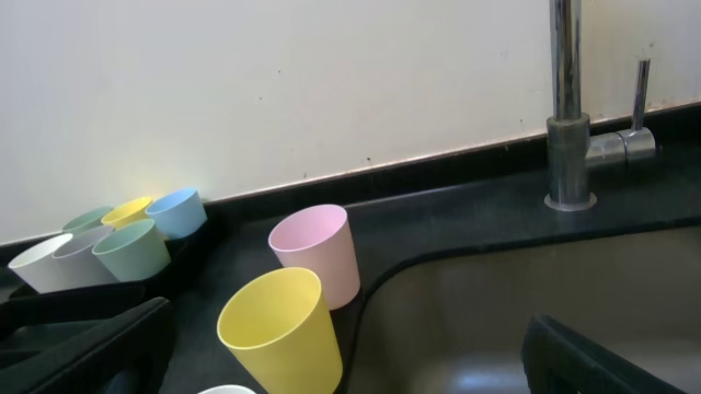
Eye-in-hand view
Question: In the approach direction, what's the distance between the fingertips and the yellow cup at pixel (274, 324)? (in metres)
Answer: 0.132 m

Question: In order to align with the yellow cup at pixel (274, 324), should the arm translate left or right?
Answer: Left

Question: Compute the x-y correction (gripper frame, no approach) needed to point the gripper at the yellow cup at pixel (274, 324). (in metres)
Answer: 0.062 m to the left and 0.144 m down

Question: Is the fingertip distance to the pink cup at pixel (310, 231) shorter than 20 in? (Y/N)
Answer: Y

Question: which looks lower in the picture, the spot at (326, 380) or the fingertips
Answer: The spot at (326, 380)

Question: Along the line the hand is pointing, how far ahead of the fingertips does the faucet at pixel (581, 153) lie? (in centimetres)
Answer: 27.2 cm

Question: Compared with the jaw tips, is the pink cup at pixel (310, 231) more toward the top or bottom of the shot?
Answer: Top

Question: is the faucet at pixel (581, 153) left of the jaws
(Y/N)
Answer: N

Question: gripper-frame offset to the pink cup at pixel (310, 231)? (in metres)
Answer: 0.043 m to the left, 0.121 m down and 0.231 m forward

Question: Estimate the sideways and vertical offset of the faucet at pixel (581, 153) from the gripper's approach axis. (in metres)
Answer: 0.227 m to the right and 0.052 m down

